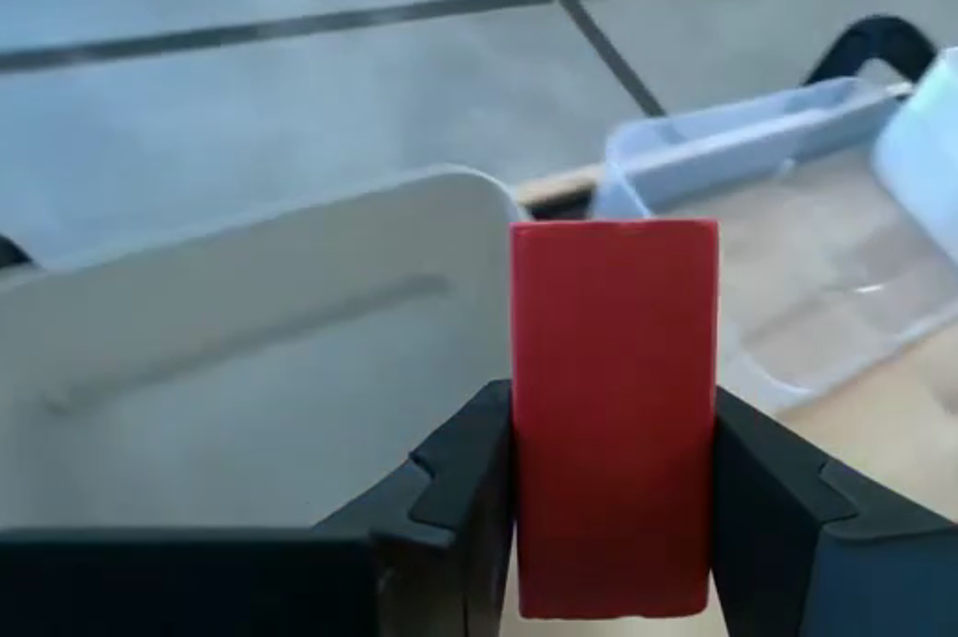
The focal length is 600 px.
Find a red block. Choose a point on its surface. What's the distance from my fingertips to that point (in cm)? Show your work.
Where the fingertips would meet: at (606, 413), depth ≈ 11.0 cm
Red block: at (614, 278), depth ≈ 8.6 cm
Forward = object depth − fingertip depth = 8.6 − 11.0 = -2.4 cm
Right of the fingertips ≈ -0.1 cm
Down from the fingertips ≈ -2.3 cm
Distance = √(forward² + right² + down²) = √((-2.4)² + (-0.1)² + (-2.3)²) = 3.3 cm
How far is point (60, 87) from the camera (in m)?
1.30
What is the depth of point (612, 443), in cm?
8.8
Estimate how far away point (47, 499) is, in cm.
20.5
